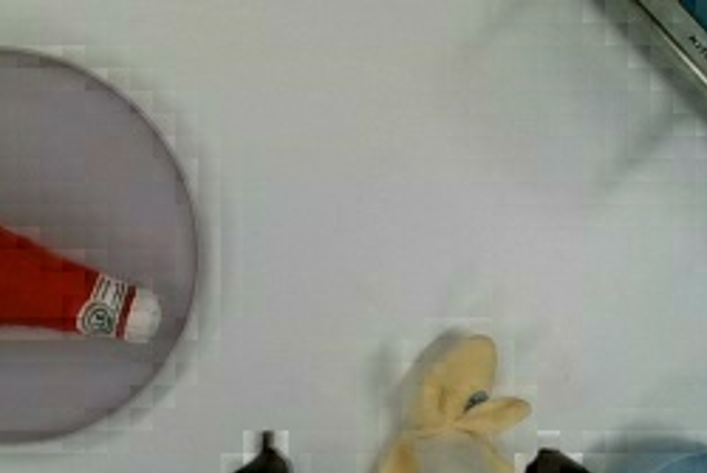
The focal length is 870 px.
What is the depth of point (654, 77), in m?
0.580
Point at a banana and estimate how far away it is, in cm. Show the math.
Pixel: (448, 431)
Opposite edges: (412, 412), (513, 469)
Apparent size = sqrt((513 - 412)**2 + (469 - 412)**2) = 116 px
Real size ~ 7.6 cm
Depth = focal length * real size / apparent size = 870 * 7.6 / 116 = 57.0 cm
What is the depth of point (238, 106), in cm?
57.5
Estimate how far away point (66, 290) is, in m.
0.516
